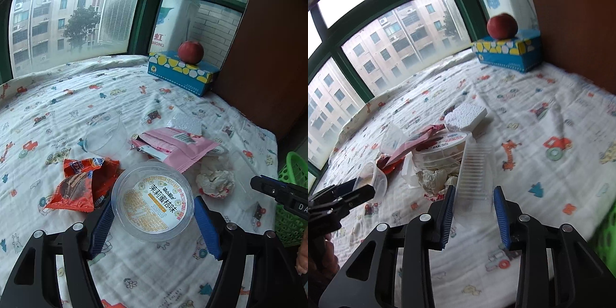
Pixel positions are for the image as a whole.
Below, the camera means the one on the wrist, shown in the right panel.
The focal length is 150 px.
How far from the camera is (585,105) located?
0.566 ft

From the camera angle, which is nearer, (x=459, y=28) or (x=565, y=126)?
(x=565, y=126)

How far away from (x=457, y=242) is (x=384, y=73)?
71.3 centimetres

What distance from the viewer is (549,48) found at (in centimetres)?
23.7

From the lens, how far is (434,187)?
6.31 inches

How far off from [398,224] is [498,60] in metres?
0.46

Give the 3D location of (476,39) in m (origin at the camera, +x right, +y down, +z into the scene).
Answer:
(0.060, -0.575, 0.567)

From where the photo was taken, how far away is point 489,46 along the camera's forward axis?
1.065ft

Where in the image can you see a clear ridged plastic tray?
[474, 175]

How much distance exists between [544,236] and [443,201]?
6.8 cm

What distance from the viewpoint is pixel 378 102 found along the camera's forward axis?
1.813 feet

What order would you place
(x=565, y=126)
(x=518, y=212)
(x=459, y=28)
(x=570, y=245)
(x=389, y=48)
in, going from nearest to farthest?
1. (x=570, y=245)
2. (x=518, y=212)
3. (x=565, y=126)
4. (x=389, y=48)
5. (x=459, y=28)

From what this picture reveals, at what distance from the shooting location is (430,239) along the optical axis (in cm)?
6.6

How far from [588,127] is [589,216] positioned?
0.13 metres

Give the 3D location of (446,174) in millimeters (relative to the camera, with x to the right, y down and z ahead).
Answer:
(-18, 23, 165)

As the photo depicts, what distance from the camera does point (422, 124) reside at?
13.08 inches

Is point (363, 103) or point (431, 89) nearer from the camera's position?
point (431, 89)

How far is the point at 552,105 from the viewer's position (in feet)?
0.68
